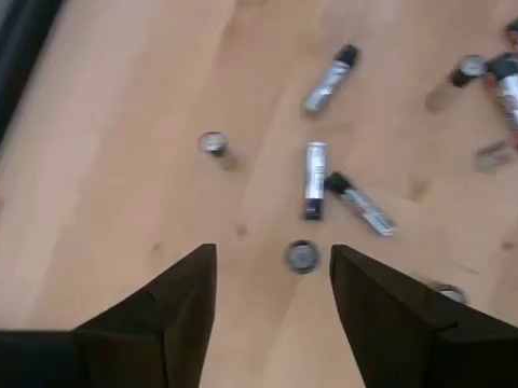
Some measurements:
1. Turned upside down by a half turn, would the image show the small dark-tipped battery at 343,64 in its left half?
yes
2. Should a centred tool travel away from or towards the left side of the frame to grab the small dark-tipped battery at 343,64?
away from
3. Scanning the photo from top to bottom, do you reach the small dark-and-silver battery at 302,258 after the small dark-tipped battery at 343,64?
yes
